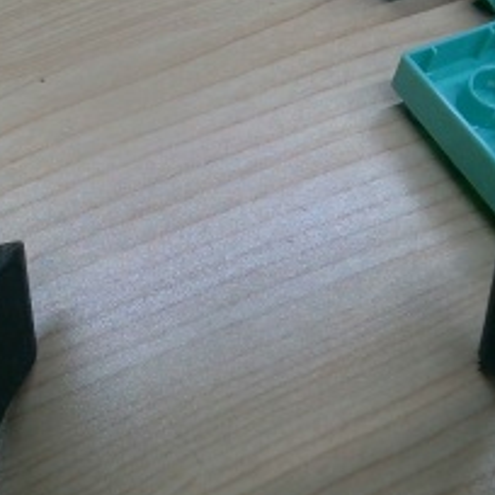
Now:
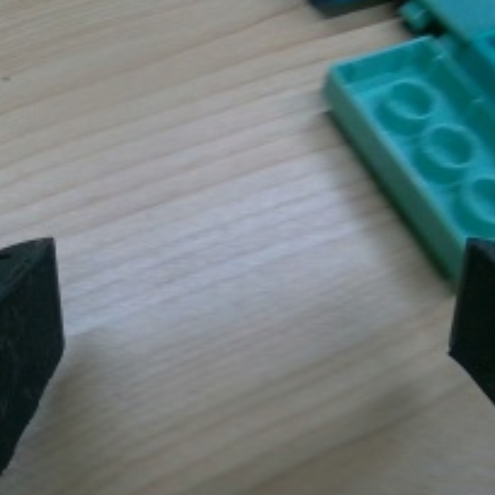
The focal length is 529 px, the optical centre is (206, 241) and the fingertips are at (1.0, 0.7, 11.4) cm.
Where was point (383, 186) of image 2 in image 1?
[469, 188]
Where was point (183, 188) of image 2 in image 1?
[241, 195]
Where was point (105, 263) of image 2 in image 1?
[156, 281]
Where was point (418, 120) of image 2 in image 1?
out of view
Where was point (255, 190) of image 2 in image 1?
[323, 196]
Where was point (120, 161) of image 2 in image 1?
[169, 166]
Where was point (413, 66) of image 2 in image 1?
out of view
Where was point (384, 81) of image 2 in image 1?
[464, 68]
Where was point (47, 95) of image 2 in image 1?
[87, 96]
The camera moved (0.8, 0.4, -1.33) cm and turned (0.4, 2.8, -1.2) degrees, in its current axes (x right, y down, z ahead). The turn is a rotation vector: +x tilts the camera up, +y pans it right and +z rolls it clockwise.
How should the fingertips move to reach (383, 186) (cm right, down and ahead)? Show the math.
Match in image 1: (469, 188)
Lens distortion: small
With the camera's turn undone = (469, 188) rotated by (-0.4, -2.8, 1.2) degrees = (438, 198)
Disparity in x = 438 - 383 = 55 px
Pixels from centre = 438 - 206 = 232 px
Depth = (focal length * move right - pixels from centre * move ahead) / disparity = (529 * 0.8 - 232 * (-1.33)) / 55 = (423.2 - (-308.56)) / 55 = 731.76 / 55 = 13.3 cm
Right of the camera = (x - centre x) * depth / focal length = (383 - 206) * 13.3 / 529 = 4.5 cm
Down from the camera = (y - centre y) * depth / focal length = (186 - 241) * 13.3 / 529 = -1.4 cm
Offset = (right, down, depth) - fingertips = (4.5, -1.4, 13.3) - (1.0, 0.7, 11.4) = (3.5, -2.1, 1.9) cm
Between the fingers? no
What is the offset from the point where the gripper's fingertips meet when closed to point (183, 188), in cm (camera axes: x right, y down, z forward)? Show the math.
Match in image 1: (241, 195)
Lens distortion: small
With the camera's turn undone = (241, 195) rotated by (-0.4, -2.8, 1.2) degrees = (216, 199)
Disparity in x = 216 - 183 = 33 px
Pixels from centre = 216 - 206 = 10 px
Depth = (focal length * move right - pixels from centre * move ahead) / disparity = (529 * 0.8 - 10 * (-1.33)) / 33 = (423.2 - (-13.3)) / 33 = 436.5 / 33 = 13.2 cm
Right of the camera = (x - centre x) * depth / focal length = (183 - 206) * 13.2 / 529 = -0.6 cm
Down from the camera = (y - centre y) * depth / focal length = (188 - 241) * 13.2 / 529 = -1.3 cm
Offset = (right, down, depth) - fingertips = (-0.6, -1.3, 13.2) - (1.0, 0.7, 11.4) = (-1.6, -2.0, 1.8) cm
Between the fingers? no
